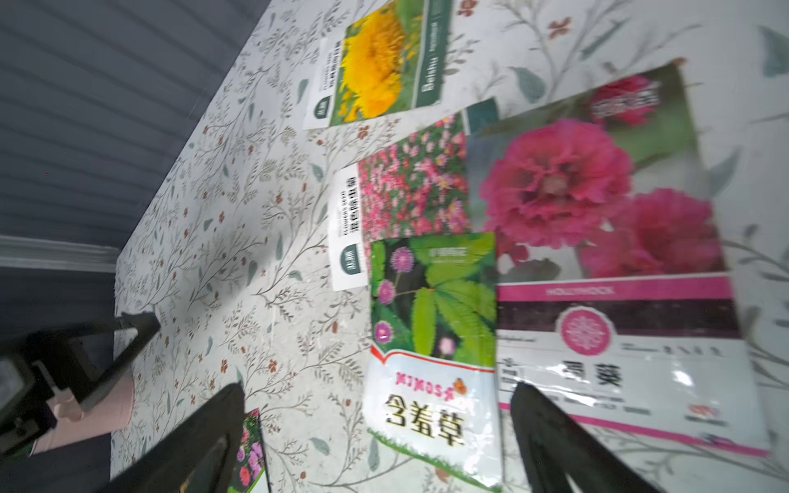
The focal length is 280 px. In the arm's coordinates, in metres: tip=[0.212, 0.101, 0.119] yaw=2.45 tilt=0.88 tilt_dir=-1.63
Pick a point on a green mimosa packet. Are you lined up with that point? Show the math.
Green mimosa packet: at (430, 319)
Where the gripper would land if lowered vertically: (482, 354)
Offset right in the image ≈ -0.037 m
Offset up in the image ≈ 0.020 m
Image right, in the arm's axes = (cos(yaw), sin(yaw)) = (cos(2.45), sin(2.45)) = (-0.770, 0.638)
Image up, in the arm's axes = (-sin(yaw), cos(yaw)) = (-0.638, -0.770)
Move = offset right * image right + offset up * image up = -0.037 * (-0.770, 0.638) + 0.020 * (-0.638, -0.770) = (0.016, -0.039) m
Target = tip + move = (0.212, 0.101) + (0.016, -0.039) = (0.228, 0.062) m
Length of the move = sqrt(0.016^2 + (-0.039)^2) = 0.042 m
Lined up (within 0.02 m)? 0.042 >= 0.02, so no
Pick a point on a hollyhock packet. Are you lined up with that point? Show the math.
Hollyhock packet: at (598, 214)
Where the gripper would land if lowered vertically: (482, 354)
Offset right in the image ≈ 0.072 m
Offset up in the image ≈ 0.079 m
Image right, in the arm's axes = (cos(yaw), sin(yaw)) = (cos(2.45), sin(2.45)) = (-0.770, 0.638)
Image up, in the arm's axes = (-sin(yaw), cos(yaw)) = (-0.638, -0.770)
Move = offset right * image right + offset up * image up = 0.072 * (-0.770, 0.638) + 0.079 * (-0.638, -0.770) = (-0.106, -0.015) m
Target = tip + move = (0.212, 0.101) + (-0.106, -0.015) = (0.106, 0.086) m
Length of the move = sqrt((-0.106)^2 + (-0.015)^2) = 0.107 m
Lined up (within 0.02 m)? 0.107 >= 0.02, so no
